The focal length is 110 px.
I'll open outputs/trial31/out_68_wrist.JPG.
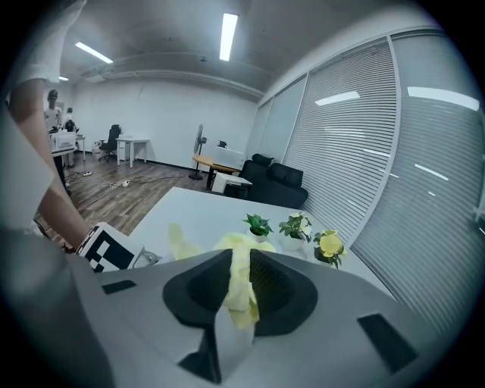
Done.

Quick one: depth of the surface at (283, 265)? about 0.2 ft
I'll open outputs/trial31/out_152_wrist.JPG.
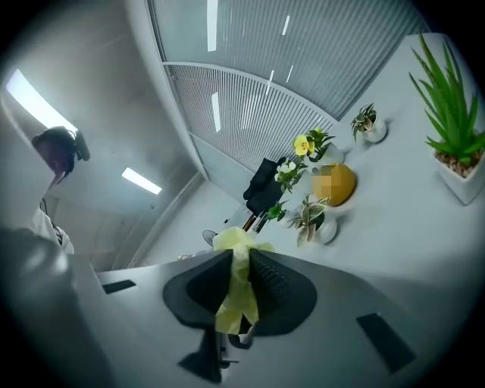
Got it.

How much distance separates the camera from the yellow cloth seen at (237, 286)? about 0.3 ft
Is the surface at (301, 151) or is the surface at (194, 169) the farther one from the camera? the surface at (194, 169)
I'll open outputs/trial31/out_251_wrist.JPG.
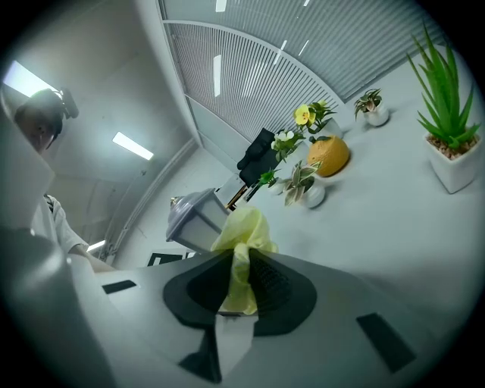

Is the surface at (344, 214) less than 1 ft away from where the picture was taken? yes
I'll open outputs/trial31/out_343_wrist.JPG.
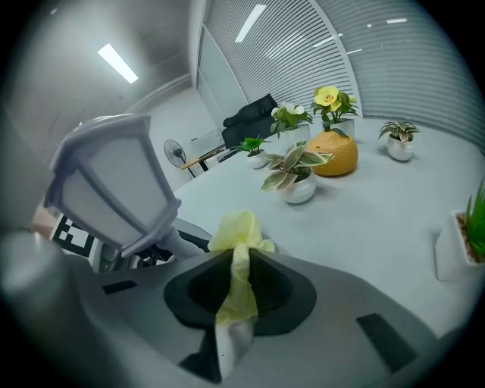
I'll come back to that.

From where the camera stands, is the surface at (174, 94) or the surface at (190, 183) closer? the surface at (190, 183)
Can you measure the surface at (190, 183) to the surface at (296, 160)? about 1.9 ft
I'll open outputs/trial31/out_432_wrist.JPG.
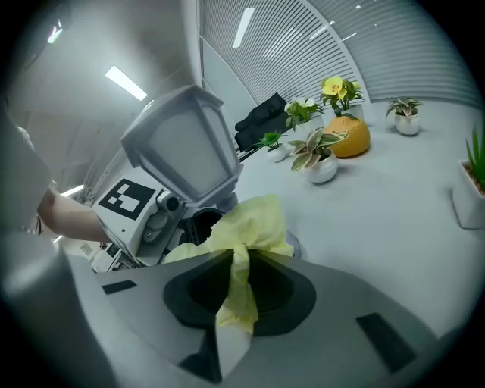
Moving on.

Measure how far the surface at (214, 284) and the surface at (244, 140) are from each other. about 5.3 ft
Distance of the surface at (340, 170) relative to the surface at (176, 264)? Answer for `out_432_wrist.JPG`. about 0.8 ft
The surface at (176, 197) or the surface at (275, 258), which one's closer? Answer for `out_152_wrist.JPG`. the surface at (275, 258)
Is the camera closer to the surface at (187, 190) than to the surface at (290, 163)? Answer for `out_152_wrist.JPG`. no
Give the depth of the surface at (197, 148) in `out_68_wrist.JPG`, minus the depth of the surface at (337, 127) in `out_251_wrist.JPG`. 8.5 ft
